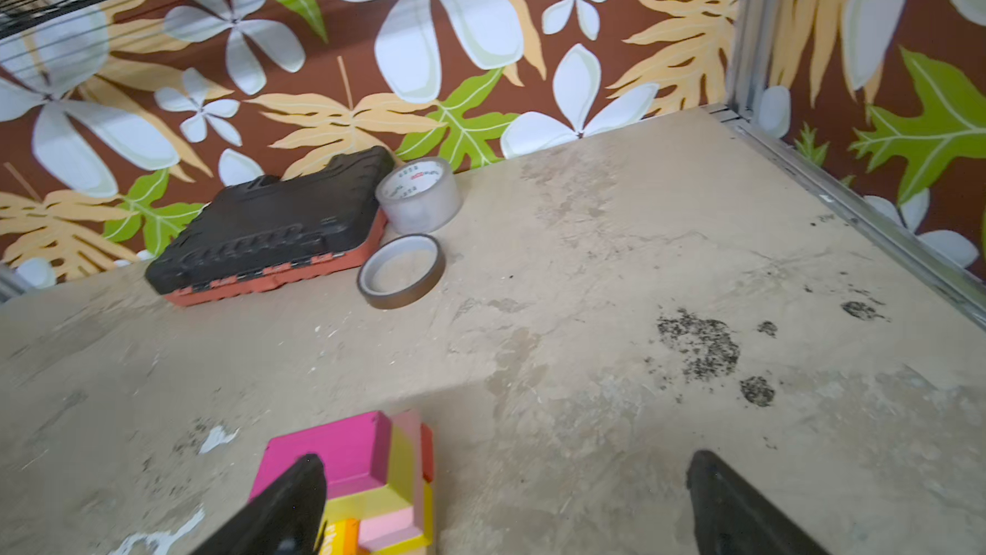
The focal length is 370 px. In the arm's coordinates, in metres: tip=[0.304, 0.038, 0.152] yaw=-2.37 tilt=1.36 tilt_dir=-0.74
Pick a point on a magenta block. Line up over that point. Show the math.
Magenta block: pixel (342, 452)
Spot straight below the gripper: below the picture
Error right in the picture ≈ -0.087 m
Error up in the picture ≈ 0.040 m
Picture right, in the arm's axes = (cos(yaw), sin(yaw)) = (cos(-2.37), sin(-2.37)) = (-0.717, -0.697)
Picture up, in the arm's axes = (-sin(yaw), cos(yaw)) = (0.697, -0.717)
Move = error right × picture right + error up × picture up = -0.087 × (-0.717, -0.697) + 0.040 × (0.697, -0.717) = (0.090, 0.032) m
Goal = tip + move = (0.304, 0.038) + (0.090, 0.032) = (0.394, 0.070) m
Length of the move = √(0.090² + 0.032²) = 0.096 m
Lined up before the move (within 0.02 m)? 0.096 ≥ 0.02, so no
